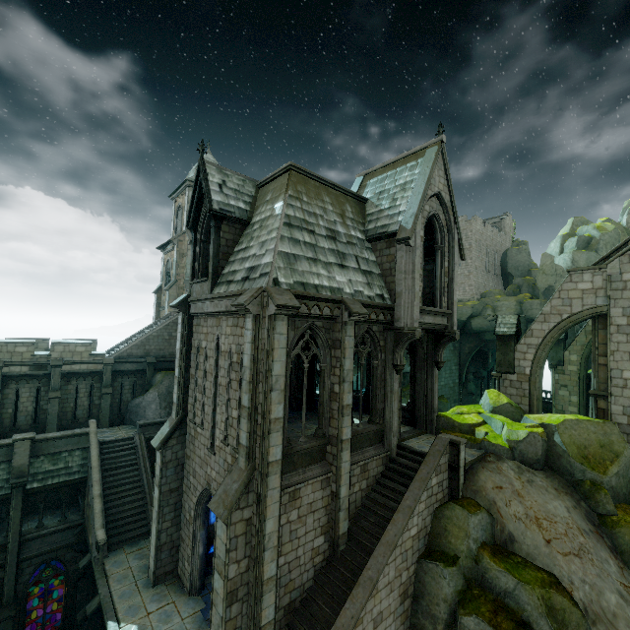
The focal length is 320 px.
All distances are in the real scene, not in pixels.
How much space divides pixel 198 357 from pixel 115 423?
14.3 metres

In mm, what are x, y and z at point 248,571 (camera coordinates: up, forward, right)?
(-7784, 9562, -2017)

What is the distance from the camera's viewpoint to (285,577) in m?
10.4

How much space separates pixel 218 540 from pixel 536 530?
1122 centimetres

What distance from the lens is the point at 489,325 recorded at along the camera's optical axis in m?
39.4

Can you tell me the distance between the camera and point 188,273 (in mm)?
30516

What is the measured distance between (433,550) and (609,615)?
5.10m

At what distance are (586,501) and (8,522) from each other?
88.6ft

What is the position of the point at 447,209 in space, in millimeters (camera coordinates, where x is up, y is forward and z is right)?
(5401, 16078, 6758)

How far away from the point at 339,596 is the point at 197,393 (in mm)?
9243

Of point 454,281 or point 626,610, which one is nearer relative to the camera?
point 626,610

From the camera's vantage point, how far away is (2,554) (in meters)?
16.2

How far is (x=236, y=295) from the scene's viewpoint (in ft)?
37.4

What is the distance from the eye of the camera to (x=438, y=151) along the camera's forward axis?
15.3m

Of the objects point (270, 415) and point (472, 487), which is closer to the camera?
point (270, 415)

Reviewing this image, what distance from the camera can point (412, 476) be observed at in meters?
12.9

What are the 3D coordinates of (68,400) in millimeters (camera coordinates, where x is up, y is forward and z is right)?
(-5820, 21531, -16855)

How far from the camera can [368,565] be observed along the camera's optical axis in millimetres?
10094

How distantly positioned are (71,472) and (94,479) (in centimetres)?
230

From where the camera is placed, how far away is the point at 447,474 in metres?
12.9

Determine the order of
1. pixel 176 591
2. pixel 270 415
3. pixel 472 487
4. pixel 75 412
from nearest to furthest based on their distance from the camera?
pixel 270 415 < pixel 472 487 < pixel 176 591 < pixel 75 412

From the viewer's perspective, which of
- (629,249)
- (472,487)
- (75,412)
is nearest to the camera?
(472,487)

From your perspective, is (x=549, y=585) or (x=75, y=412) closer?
(x=549, y=585)
